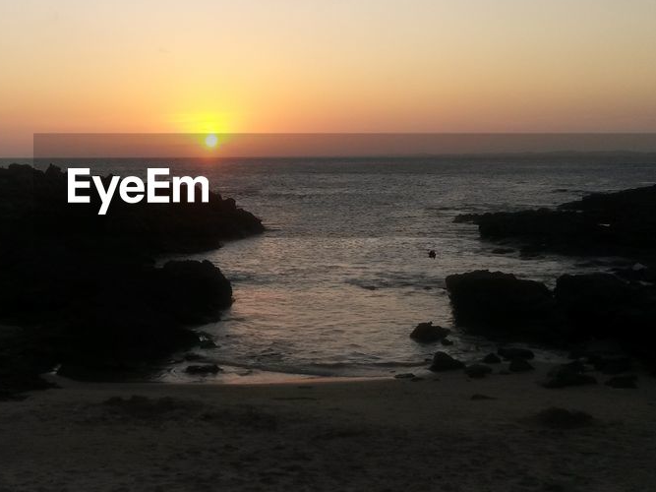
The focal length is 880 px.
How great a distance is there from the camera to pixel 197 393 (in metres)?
17.8

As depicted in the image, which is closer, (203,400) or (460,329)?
(203,400)

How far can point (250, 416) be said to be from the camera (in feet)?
51.2

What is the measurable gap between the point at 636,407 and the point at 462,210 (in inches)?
2420

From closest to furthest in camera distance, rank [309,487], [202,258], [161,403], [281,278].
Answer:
1. [309,487]
2. [161,403]
3. [281,278]
4. [202,258]

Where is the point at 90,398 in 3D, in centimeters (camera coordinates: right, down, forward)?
(-456, 294, 1686)

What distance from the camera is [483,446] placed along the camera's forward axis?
14.2 metres

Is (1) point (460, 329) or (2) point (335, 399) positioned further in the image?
(1) point (460, 329)

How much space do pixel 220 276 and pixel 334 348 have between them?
24.0ft

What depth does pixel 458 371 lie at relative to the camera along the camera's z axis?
2070 cm

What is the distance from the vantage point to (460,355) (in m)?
22.7

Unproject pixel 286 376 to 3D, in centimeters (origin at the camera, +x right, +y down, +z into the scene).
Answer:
(-97, 298, 2050)

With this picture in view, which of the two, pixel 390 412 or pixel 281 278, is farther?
pixel 281 278

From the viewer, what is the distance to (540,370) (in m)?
21.1

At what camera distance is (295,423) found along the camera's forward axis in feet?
50.2

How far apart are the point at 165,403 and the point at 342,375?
5.52 meters

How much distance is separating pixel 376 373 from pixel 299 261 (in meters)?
22.0

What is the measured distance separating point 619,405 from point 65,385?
10958 mm

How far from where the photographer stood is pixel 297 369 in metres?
21.2

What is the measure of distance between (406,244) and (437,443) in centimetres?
3622

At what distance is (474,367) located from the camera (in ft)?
67.0

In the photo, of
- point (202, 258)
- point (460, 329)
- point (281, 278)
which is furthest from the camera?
point (202, 258)

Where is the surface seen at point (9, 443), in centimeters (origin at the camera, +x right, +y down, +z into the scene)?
(-501, 312, 1367)
